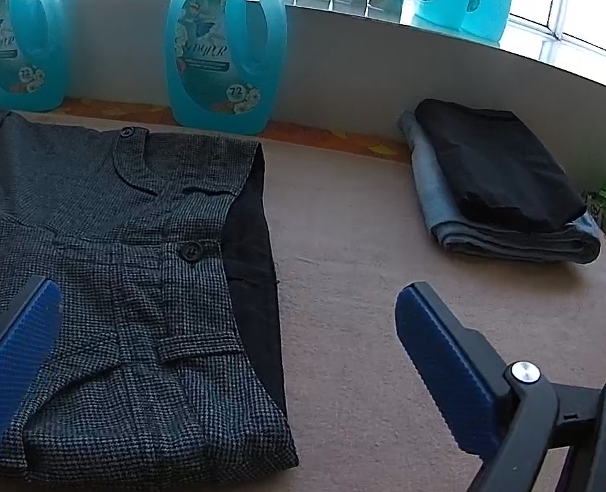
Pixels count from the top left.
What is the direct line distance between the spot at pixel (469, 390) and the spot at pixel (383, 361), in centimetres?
22.9 cm
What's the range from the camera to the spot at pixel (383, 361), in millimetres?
303 mm
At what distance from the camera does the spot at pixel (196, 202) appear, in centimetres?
37.0 cm
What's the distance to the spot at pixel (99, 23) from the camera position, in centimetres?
50.8 cm
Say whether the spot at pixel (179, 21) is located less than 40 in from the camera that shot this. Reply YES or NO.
YES
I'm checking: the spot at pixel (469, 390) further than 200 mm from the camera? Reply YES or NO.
NO
